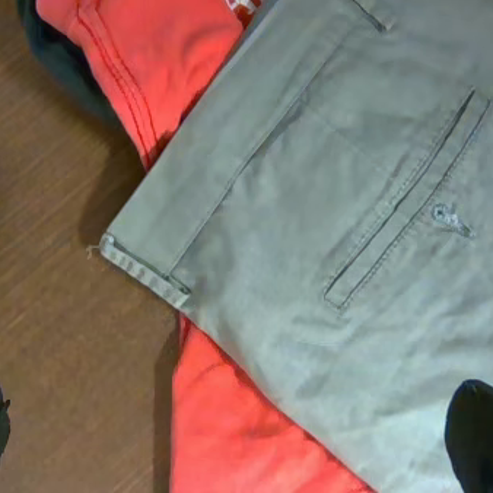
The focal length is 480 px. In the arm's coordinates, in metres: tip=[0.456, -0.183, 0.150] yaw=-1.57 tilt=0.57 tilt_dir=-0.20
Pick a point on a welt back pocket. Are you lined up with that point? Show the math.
Welt back pocket: at (384, 235)
Going straight down, the gripper lands at: (190, 332)
Offset right in the picture ≈ 0.095 m
Offset up in the picture ≈ 0.050 m
Picture right, in the arm's axes = (cos(yaw), sin(yaw)) = (cos(-1.57), sin(-1.57)) = (0.001, -1.000)
Picture up, in the arm's axes = (-sin(yaw), cos(yaw)) = (1.000, 0.001)
Move = offset right × picture right + offset up × picture up = 0.095 × (0.001, -1.000) + 0.050 × (1.000, 0.001) = (0.050, -0.095) m
Target = tip + move = (0.456, -0.183) + (0.050, -0.095) = (0.506, -0.278) m
Distance to move = √(0.050² + (-0.095)²) = 0.107 m
Lined up (within 0.02 m)? 0.107 ≥ 0.02, so no
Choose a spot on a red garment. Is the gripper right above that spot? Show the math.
Red garment: at (150, 21)
Going straight down, the gripper lands at: (190, 332)
Offset right in the picture ≈ -0.023 m
Offset up in the picture ≈ 0.143 m
Picture right, in the arm's axes = (cos(yaw), sin(yaw)) = (cos(-1.57), sin(-1.57)) = (0.001, -1.000)
Picture up, in the arm's axes = (-sin(yaw), cos(yaw)) = (1.000, 0.001)
Move = offset right × picture right + offset up × picture up = -0.023 × (0.001, -1.000) + 0.143 × (1.000, 0.001) = (0.143, 0.023) m
Target = tip + move = (0.456, -0.183) + (0.143, 0.023) = (0.599, -0.160) m
Distance to move = √(0.143² + 0.023²) = 0.145 m
Lined up (within 0.02 m)? 0.145 ≥ 0.02, so no
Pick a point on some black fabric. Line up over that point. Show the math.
Black fabric: at (57, 53)
Going straight down, the gripper lands at: (190, 332)
Offset right in the picture ≈ -0.064 m
Offset up in the picture ≈ 0.128 m
Picture right, in the arm's axes = (cos(yaw), sin(yaw)) = (cos(-1.57), sin(-1.57)) = (0.001, -1.000)
Picture up, in the arm's axes = (-sin(yaw), cos(yaw)) = (1.000, 0.001)
Move = offset right × picture right + offset up × picture up = -0.064 × (0.001, -1.000) + 0.128 × (1.000, 0.001) = (0.128, 0.064) m
Target = tip + move = (0.456, -0.183) + (0.128, 0.064) = (0.584, -0.119) m
Distance to move = √(0.128² + 0.064²) = 0.143 m
Lined up before moving (within 0.02 m)? 0.143 ≥ 0.02, so no
